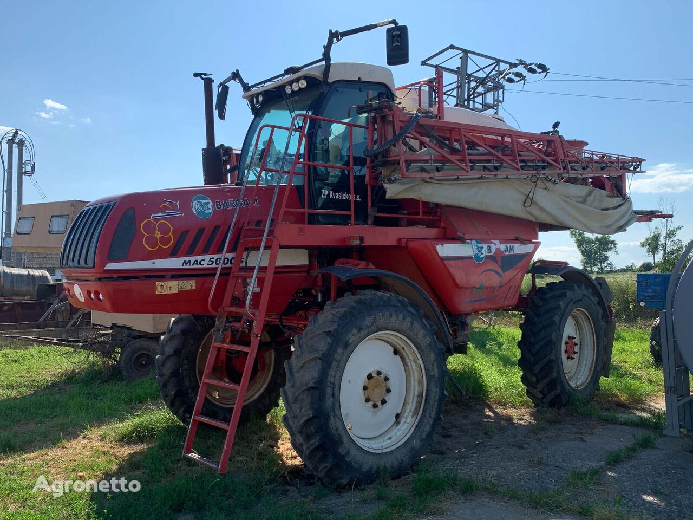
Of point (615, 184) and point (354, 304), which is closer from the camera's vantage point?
point (354, 304)

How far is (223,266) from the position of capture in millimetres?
5102

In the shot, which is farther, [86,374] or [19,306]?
[19,306]

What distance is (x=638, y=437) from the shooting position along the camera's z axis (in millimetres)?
5773

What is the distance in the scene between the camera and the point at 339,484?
4332 mm

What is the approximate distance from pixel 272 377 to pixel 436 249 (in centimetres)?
243

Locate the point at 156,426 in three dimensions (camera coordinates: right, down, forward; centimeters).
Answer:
(-204, 178, 597)

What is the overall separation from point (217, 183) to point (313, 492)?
3802mm

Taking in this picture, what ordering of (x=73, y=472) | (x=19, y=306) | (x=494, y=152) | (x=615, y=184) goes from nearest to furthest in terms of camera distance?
(x=73, y=472) → (x=494, y=152) → (x=615, y=184) → (x=19, y=306)

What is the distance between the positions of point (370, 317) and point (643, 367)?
7375 mm

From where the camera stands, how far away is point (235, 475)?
481 cm

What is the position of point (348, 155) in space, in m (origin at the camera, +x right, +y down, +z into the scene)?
(0.02, -1.06, 5.66)

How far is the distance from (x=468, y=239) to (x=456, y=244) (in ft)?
0.78

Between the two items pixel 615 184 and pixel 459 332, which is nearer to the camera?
pixel 459 332

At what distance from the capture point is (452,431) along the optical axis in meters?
6.15

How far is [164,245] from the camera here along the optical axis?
4.77m

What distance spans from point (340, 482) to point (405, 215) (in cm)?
276

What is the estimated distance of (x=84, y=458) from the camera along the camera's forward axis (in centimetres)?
534

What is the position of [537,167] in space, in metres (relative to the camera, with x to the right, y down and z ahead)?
(2.28, -1.11, 6.66)

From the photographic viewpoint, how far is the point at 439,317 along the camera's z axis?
5371 mm

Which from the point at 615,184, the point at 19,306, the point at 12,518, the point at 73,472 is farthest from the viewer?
the point at 19,306

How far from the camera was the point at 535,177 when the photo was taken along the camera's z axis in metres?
6.59

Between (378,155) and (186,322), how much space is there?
2669 mm
